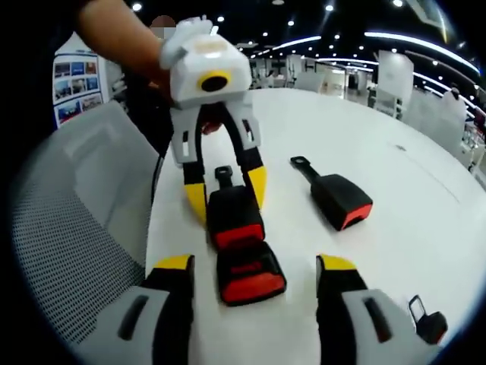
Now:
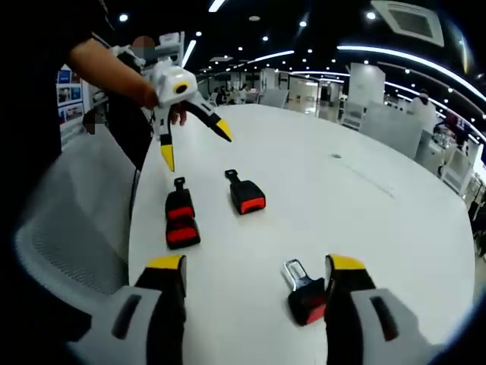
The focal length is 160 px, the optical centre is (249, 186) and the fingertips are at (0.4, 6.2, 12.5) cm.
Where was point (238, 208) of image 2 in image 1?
[330, 217]
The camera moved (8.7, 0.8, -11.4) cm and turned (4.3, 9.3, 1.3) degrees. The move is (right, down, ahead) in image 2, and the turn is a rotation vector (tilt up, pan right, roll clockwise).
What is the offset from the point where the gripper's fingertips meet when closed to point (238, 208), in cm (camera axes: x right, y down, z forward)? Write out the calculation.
Match in image 1: (330, 217)
Lens distortion: too large to triangulate
Estimated depth ~ 27.7 cm
Right of the camera = (x - centre x) * depth / focal length = (238 - 249) * 27.7 / 160 = -1.9 cm
Down from the camera = (y - centre y) * depth / focal length = (208 - 186) * 27.7 / 160 = 3.8 cm
From the fingertips = (right, down, depth) - fingertips = (-1.9, 3.8, 27.7) - (0.4, 6.2, 12.5) = (-2.3, -2.4, 15.2) cm
Between the fingers? no
